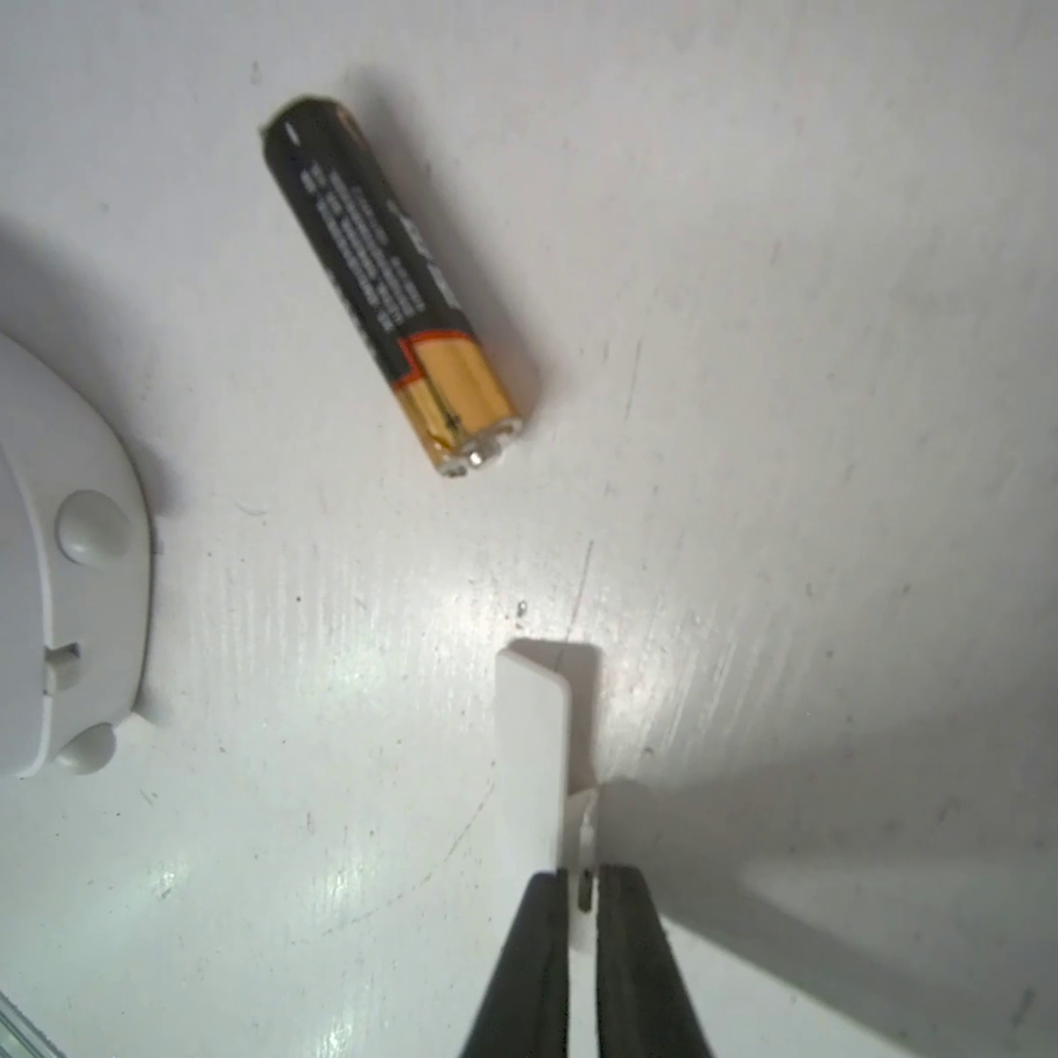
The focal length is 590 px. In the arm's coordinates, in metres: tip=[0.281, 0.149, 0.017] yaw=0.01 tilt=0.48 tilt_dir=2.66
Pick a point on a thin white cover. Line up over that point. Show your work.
Thin white cover: at (535, 724)
Where the gripper would land: (557, 869)
Error right in the picture ≈ -0.005 m
Error up in the picture ≈ 0.023 m
Picture right, in the arm's axes = (cos(yaw), sin(yaw)) = (cos(0.01), sin(0.01)) = (1.000, 0.010)
Picture up, in the arm's axes = (-sin(yaw), cos(yaw)) = (-0.010, 1.000)
Move = error right × picture right + error up × picture up = -0.005 × (1.000, 0.010) + 0.023 × (-0.010, 1.000) = (-0.005, 0.023) m
Target = tip + move = (0.281, 0.149) + (-0.005, 0.023) = (0.276, 0.172) m
Length of the move = √((-0.005)² + 0.023²) = 0.024 m
Lined up to begin with (within 0.02 m)? 0.024 ≥ 0.02, so no
